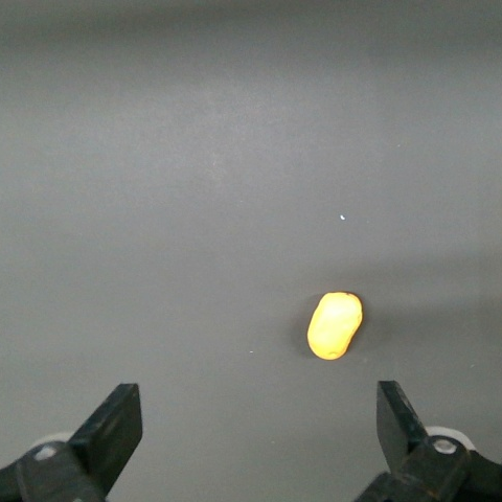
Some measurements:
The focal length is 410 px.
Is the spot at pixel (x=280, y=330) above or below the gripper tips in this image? above
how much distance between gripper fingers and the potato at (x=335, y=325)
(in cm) roughly 37.3 centimeters
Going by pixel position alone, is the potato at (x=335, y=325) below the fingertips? no
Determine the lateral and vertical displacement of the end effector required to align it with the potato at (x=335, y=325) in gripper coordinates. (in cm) right: 7.4 centimeters, down: 6.1 centimeters
